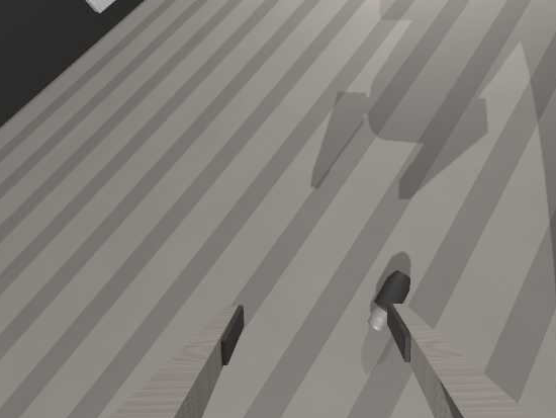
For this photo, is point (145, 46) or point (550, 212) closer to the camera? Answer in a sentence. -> Comparing how far point (145, 46) and point (550, 212) are from the camera, the nearer is point (550, 212).
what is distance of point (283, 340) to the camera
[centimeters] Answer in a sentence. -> Relative to the camera, point (283, 340) sits at a depth of 19.5 cm.
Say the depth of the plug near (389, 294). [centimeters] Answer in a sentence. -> In this image, the depth of the plug near (389, 294) is roughly 16.9 cm.
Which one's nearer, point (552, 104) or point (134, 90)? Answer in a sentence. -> Between point (134, 90) and point (552, 104), the nearer to the camera turns out to be point (552, 104).
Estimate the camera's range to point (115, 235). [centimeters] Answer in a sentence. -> In this image, the depth of point (115, 235) is roughly 27.5 cm.
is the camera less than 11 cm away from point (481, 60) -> No.
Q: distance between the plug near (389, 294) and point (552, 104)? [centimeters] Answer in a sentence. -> The direct distance between the plug near (389, 294) and point (552, 104) works out to 20.5 cm.
